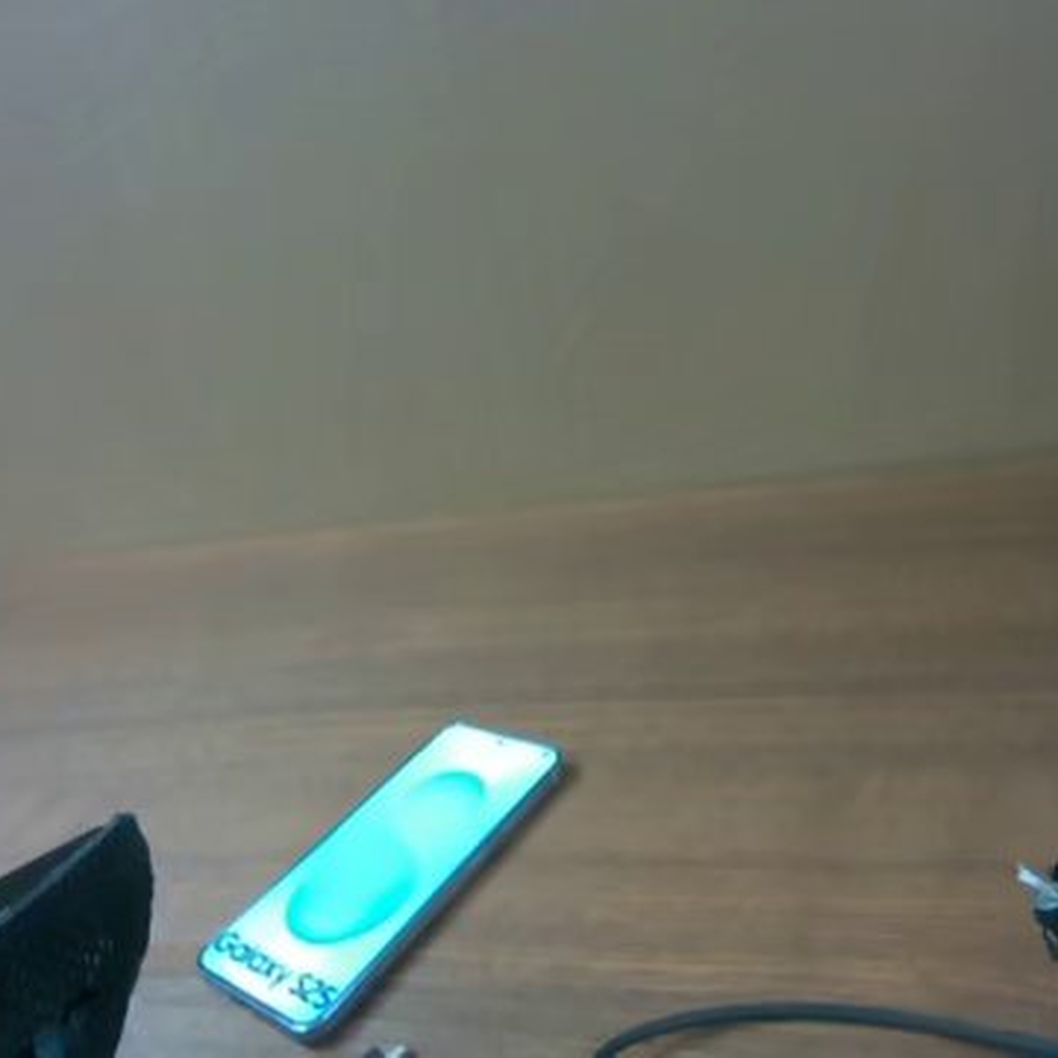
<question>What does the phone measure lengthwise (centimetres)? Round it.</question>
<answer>14 cm</answer>
